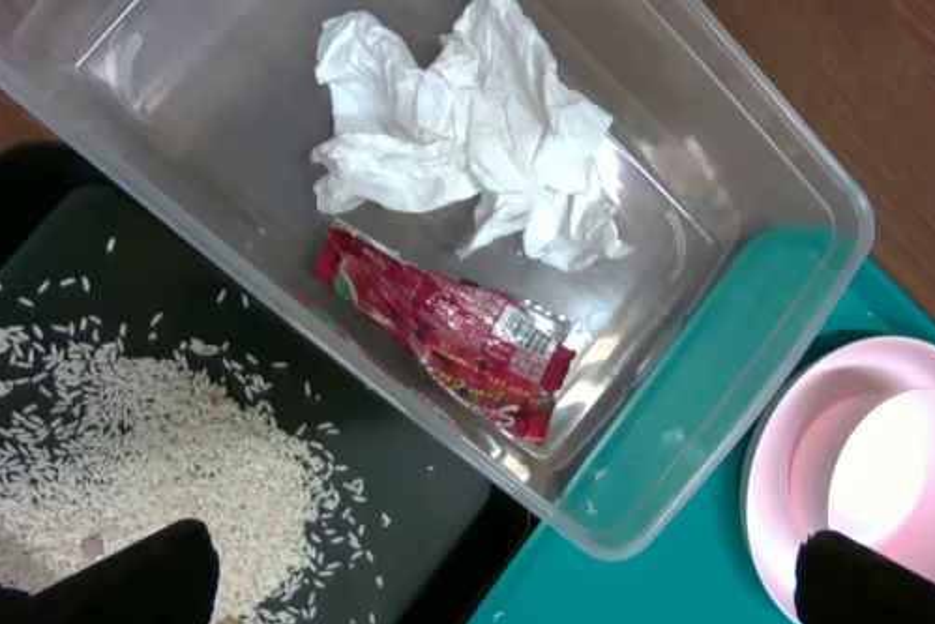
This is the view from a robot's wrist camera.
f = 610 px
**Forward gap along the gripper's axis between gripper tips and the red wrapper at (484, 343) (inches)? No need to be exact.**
8 in forward.

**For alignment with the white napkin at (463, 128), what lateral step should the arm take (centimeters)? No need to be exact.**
Looks like 2 cm left.

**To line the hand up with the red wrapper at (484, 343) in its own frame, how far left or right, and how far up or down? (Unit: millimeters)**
It's 13 mm left and 64 mm down in the gripper's frame.

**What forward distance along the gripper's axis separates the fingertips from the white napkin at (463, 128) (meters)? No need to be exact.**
About 0.20 m, forward only.

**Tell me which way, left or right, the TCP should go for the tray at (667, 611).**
I'd say right.

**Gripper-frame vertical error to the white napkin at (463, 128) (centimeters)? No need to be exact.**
It's 4 cm up in the gripper's frame.

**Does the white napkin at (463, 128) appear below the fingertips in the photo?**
No.

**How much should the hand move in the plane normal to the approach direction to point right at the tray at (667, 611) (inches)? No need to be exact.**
The in-plane displacement from the gripper axis to the tray at (667, 611) amounts to 4 in right and 9 in down.

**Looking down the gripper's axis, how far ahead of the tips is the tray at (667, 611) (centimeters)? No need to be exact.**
18 cm ahead.

